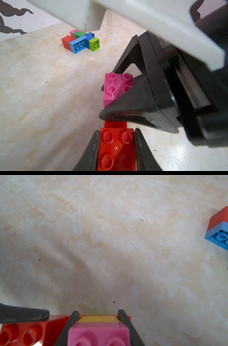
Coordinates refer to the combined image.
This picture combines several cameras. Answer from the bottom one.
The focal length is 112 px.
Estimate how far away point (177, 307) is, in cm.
17.1
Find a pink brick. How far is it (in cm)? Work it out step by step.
Position in the image: (99, 340)
Edge pixels: (67, 339), (129, 339)
Size in the image = 129 - 67 = 62 px
Physical size ≈ 3.1 cm
Depth = focal length × physical size / size in the image = 112 × 3.1 / 62 = 5.6 cm
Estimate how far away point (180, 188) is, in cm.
26.7
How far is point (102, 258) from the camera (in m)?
0.197
